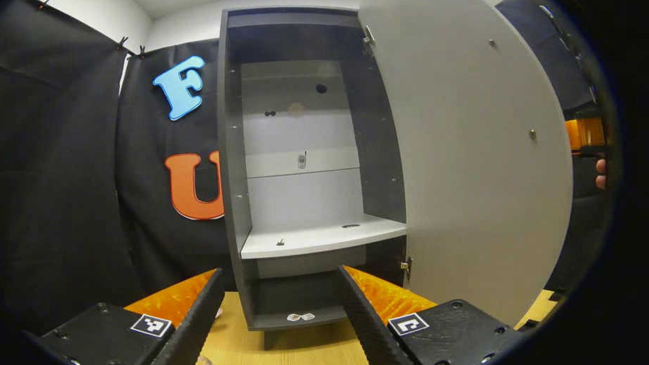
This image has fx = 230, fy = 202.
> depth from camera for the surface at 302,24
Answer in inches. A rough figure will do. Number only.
16
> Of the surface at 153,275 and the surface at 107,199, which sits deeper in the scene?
surface at 153,275
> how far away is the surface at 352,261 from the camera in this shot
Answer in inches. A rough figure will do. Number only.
27
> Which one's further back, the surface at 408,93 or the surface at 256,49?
surface at 256,49
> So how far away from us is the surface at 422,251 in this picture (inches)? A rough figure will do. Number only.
16
